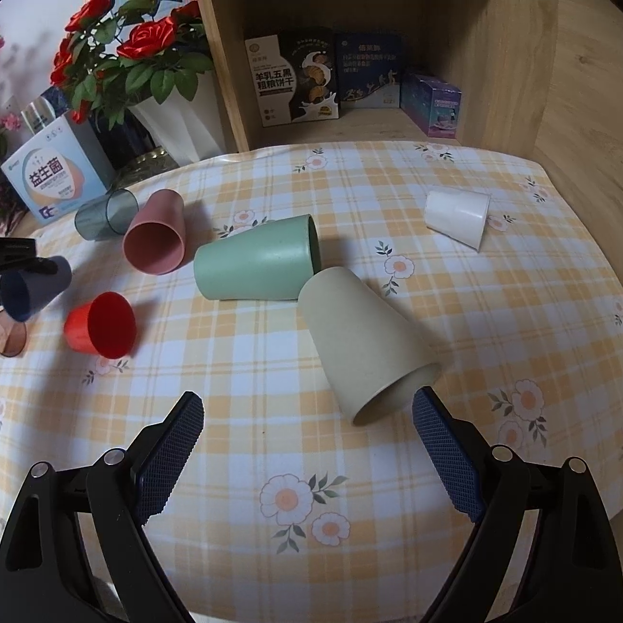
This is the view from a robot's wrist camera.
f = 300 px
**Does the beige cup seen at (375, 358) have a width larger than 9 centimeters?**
No.

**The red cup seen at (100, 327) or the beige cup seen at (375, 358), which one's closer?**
The beige cup.

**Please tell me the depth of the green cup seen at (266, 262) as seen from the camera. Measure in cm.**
22.8 centimeters.

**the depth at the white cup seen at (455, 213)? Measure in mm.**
260 millimeters.

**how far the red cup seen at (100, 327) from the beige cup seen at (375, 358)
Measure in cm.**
24.9 centimeters.

